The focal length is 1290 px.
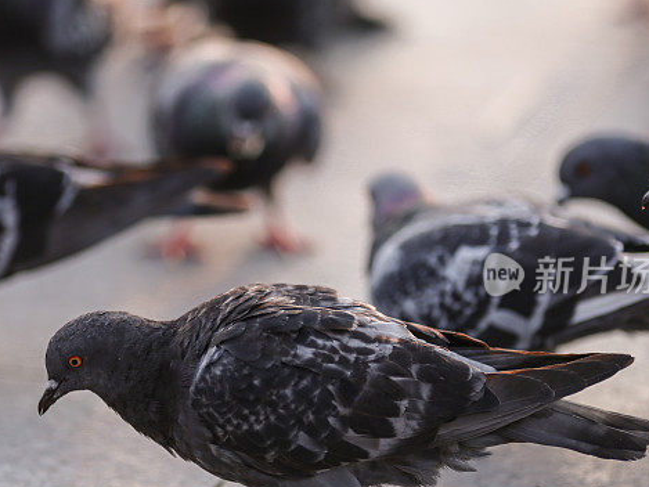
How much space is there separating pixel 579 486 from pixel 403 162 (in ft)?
10.4

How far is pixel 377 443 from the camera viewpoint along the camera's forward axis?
3.52 metres

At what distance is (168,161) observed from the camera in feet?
17.8

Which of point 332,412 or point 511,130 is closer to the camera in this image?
point 332,412

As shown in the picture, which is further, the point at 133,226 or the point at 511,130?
the point at 511,130

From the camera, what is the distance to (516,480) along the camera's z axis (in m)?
4.30

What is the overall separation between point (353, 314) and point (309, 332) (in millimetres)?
162

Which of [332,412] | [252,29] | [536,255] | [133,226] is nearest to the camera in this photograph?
[332,412]

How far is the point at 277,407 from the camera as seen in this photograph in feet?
11.5

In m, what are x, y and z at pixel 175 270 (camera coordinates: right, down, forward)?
(-0.71, 0.13, 6.12)

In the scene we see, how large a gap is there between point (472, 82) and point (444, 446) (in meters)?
4.92

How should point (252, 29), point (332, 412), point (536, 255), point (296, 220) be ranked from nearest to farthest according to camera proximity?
1. point (332, 412)
2. point (536, 255)
3. point (296, 220)
4. point (252, 29)

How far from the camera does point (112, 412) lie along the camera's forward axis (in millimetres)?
4822

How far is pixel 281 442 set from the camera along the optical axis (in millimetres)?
3500

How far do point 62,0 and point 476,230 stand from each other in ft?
11.7

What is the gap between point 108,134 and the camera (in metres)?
7.53

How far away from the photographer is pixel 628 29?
29.8 feet

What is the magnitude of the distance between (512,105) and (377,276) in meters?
3.50

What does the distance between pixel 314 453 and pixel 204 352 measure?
1.43 ft

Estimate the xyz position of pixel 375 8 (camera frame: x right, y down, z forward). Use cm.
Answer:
(37, -173, 958)

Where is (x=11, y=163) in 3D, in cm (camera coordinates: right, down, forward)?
(-124, -32, 506)

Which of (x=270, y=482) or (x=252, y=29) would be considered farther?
(x=252, y=29)

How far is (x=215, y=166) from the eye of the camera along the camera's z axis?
524 cm
